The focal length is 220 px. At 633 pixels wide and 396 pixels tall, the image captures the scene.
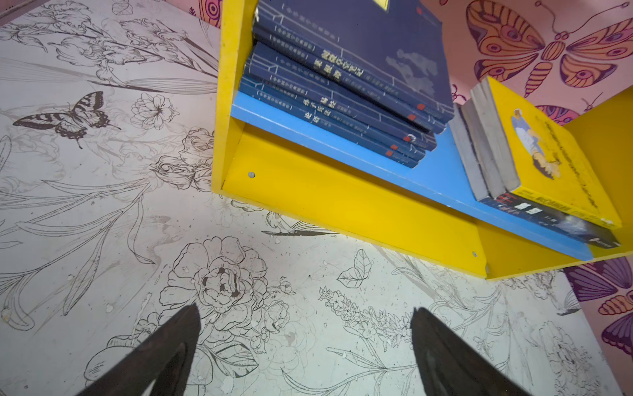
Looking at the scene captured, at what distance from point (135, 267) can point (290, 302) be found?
0.552 ft

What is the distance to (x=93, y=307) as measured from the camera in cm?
20.1

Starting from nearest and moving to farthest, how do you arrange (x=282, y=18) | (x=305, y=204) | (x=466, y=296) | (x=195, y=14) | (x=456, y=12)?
1. (x=282, y=18)
2. (x=305, y=204)
3. (x=466, y=296)
4. (x=456, y=12)
5. (x=195, y=14)

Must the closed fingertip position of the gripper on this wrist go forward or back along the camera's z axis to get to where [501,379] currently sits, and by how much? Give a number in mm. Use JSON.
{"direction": "back", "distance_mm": 37}

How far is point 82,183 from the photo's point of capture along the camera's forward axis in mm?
242

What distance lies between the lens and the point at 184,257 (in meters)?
0.247

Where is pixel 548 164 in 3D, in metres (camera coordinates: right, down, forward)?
(0.282, -0.031, 0.256)

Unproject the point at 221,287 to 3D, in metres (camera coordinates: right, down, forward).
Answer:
(-0.091, 0.098, 0.246)

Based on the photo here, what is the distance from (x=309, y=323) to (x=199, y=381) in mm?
118

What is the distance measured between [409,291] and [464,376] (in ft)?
1.011

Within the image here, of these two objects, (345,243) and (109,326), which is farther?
(345,243)

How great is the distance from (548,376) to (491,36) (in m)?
0.576

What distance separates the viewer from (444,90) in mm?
210

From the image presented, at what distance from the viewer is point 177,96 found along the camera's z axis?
34.1 centimetres

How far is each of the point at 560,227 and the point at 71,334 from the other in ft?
1.711

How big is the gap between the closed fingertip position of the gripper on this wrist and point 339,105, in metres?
0.156

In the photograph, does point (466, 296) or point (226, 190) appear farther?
point (466, 296)

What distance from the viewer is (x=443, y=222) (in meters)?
0.420

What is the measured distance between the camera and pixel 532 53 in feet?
1.503

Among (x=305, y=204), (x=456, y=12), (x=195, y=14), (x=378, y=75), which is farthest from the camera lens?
(x=195, y=14)

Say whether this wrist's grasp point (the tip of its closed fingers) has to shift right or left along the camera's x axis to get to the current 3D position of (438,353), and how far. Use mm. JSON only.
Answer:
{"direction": "right", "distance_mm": 47}

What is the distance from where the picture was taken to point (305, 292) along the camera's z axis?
0.911 feet

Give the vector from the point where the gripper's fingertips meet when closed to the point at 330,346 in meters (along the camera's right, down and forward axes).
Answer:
(0.032, 0.117, 0.166)

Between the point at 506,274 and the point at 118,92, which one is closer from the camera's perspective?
the point at 118,92

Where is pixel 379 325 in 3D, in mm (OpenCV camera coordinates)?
(100, 164, 293)

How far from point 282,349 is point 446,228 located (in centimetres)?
35.2

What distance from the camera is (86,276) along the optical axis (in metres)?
0.209
